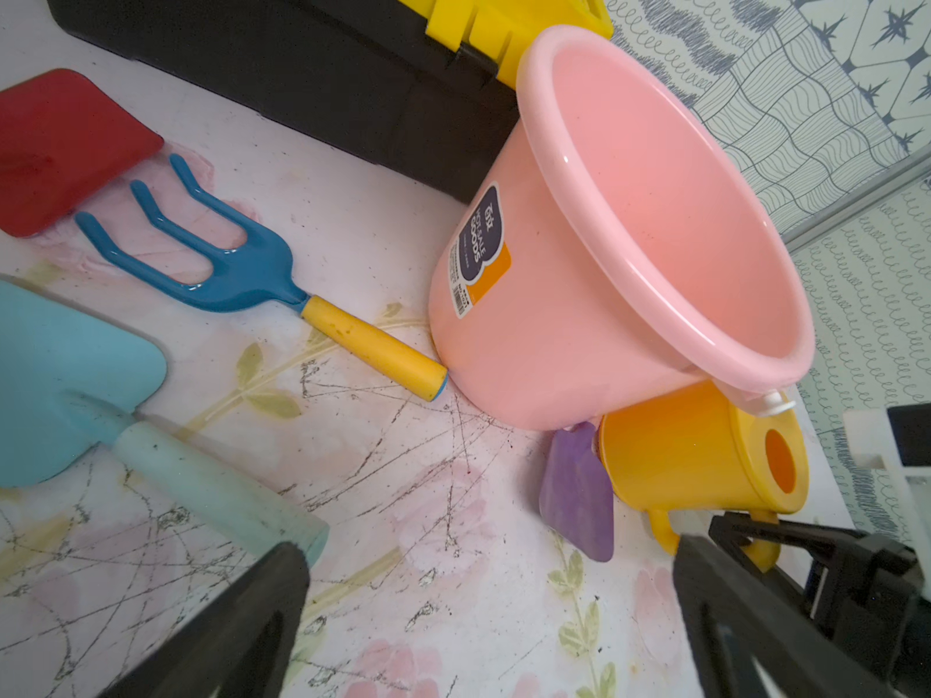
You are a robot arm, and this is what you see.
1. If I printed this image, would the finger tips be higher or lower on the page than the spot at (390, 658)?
Higher
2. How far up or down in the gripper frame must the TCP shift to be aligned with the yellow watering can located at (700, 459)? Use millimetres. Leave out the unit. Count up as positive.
-103
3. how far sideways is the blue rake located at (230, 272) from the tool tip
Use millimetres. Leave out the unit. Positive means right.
-160
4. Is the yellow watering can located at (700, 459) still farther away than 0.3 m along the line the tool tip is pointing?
No
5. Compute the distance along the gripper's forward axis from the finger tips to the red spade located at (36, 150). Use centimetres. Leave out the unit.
17.0
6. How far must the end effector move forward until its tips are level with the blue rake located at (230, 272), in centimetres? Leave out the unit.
17.1
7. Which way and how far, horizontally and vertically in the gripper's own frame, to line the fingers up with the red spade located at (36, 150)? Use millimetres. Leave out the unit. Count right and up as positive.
[-246, 78]
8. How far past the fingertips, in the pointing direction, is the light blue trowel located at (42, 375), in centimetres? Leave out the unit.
9.3
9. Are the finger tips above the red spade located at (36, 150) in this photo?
No
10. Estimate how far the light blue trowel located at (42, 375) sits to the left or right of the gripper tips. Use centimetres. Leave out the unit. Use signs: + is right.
-20.9
